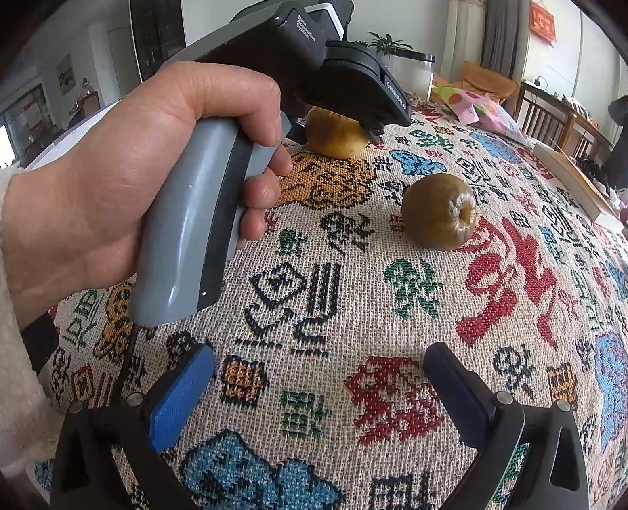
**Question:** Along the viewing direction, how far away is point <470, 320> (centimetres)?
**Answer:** I'd say 11.4 cm.

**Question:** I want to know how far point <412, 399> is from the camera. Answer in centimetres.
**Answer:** About 9.1 cm.

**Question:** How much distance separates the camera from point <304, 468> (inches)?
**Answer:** Somewhere near 2.9 in.

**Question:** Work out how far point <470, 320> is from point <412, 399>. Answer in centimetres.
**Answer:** approx 5.6 cm

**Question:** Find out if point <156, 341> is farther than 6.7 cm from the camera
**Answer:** yes

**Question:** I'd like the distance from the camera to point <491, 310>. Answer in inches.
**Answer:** Roughly 4.6 in from the viewpoint.

